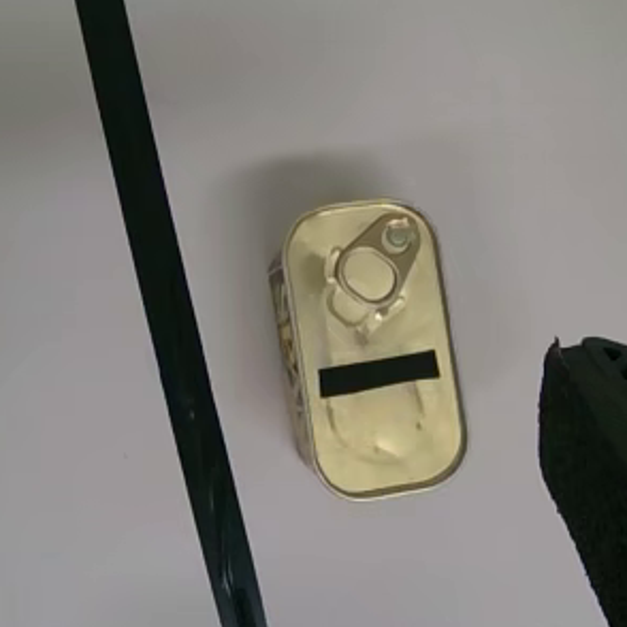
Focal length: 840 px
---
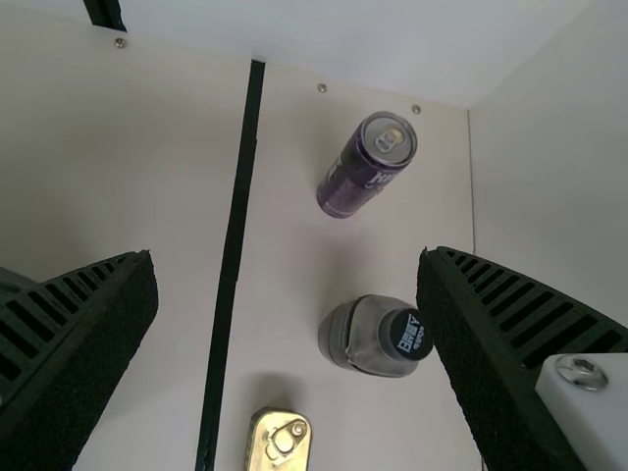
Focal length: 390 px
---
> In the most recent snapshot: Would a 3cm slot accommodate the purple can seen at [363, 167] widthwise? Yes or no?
no
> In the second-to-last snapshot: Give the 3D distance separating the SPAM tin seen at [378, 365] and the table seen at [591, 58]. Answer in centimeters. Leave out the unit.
17.8
